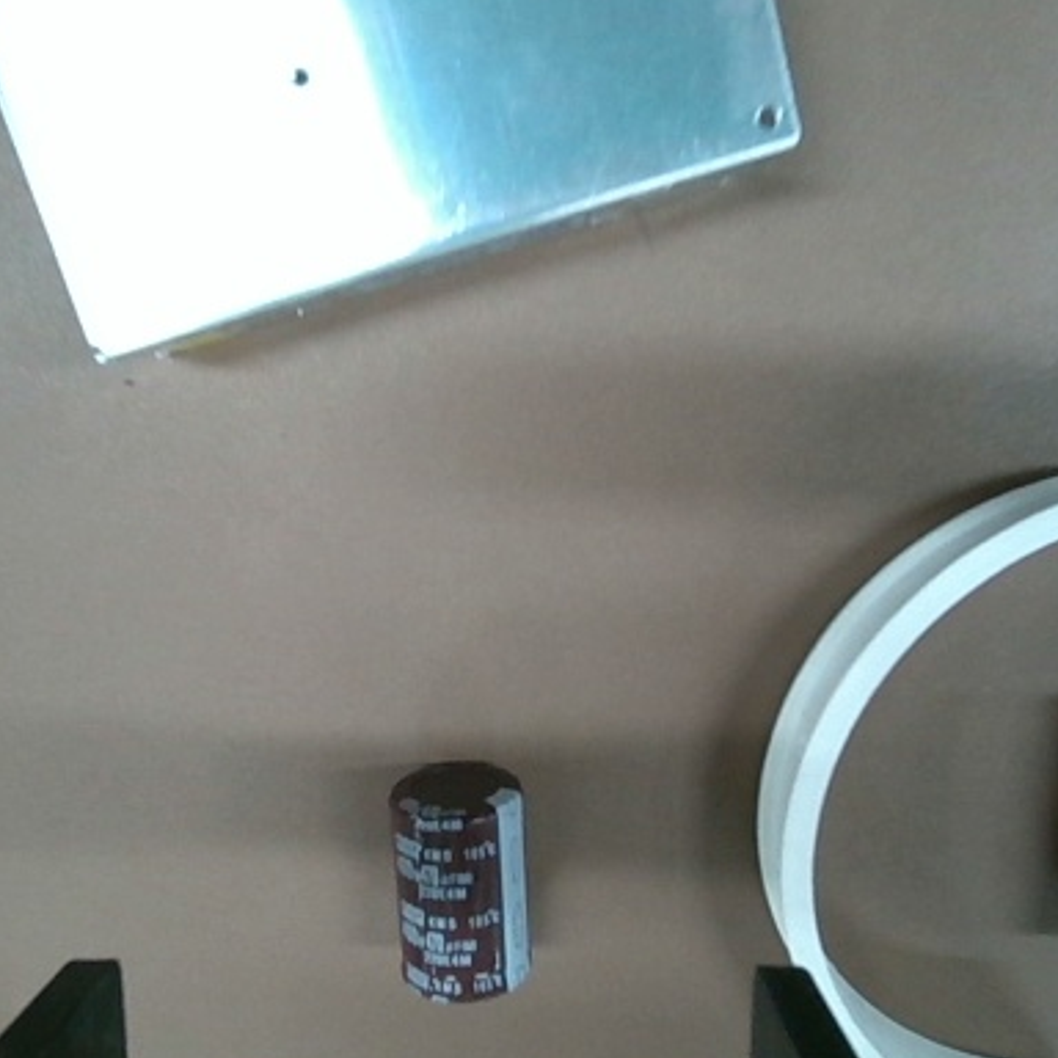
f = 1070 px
[request] Does the electrolytic capacitor fit in 1 centimeter of space side to side? Return a boolean.
[reply] false
[request] Along whichever side is longest, how long is the electrolytic capacitor? In centimetres, please. Just the number.
[reply] 5.3
[request] Camera distance of the electrolytic capacitor? In centimetres, please. Just the number.
[reply] 22.9
